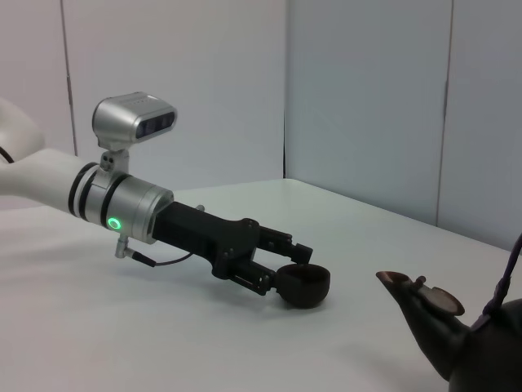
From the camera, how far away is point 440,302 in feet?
0.940

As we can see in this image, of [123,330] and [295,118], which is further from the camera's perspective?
[295,118]

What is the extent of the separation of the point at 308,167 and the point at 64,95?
45.1 cm

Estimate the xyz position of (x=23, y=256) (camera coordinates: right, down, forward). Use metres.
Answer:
(-0.281, 0.069, 0.579)

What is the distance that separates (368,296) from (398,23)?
0.430 metres

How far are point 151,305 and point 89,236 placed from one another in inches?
9.31

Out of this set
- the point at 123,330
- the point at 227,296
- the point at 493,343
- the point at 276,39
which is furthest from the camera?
the point at 276,39

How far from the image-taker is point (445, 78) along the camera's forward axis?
2.181ft

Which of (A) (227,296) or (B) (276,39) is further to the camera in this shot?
(B) (276,39)

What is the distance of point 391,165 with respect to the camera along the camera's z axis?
775 millimetres

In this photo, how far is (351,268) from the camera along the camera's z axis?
54.8cm

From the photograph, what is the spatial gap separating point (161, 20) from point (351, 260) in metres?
0.524

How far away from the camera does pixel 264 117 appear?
0.970 meters

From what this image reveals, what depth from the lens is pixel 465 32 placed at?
628mm

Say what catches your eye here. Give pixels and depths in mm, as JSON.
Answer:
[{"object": "teapot", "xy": [461, 343], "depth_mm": 274}]

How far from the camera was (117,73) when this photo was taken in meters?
0.816

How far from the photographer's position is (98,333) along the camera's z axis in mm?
408

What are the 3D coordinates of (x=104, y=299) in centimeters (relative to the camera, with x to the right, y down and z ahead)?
(-15.3, 9.7, 46.8)
